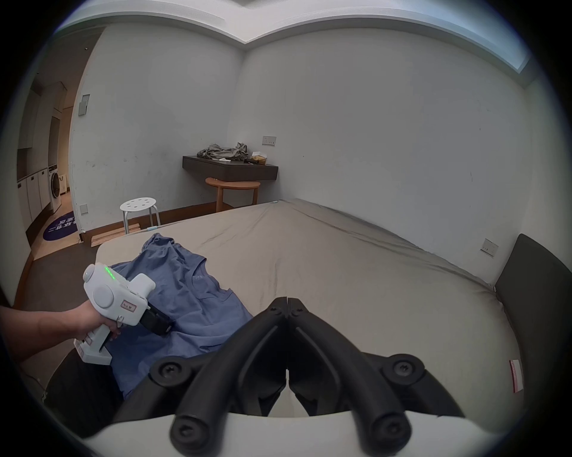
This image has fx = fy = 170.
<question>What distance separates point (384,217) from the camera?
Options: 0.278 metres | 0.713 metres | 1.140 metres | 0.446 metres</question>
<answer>1.140 metres</answer>
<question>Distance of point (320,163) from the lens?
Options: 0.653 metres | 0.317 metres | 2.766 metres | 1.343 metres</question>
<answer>1.343 metres</answer>
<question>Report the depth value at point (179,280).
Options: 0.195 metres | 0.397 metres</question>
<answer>0.397 metres</answer>
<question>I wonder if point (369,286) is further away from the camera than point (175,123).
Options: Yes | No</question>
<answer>No</answer>
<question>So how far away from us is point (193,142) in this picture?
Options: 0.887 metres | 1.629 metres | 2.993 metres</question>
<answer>1.629 metres</answer>
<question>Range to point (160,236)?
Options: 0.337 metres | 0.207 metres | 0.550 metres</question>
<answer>0.550 metres</answer>
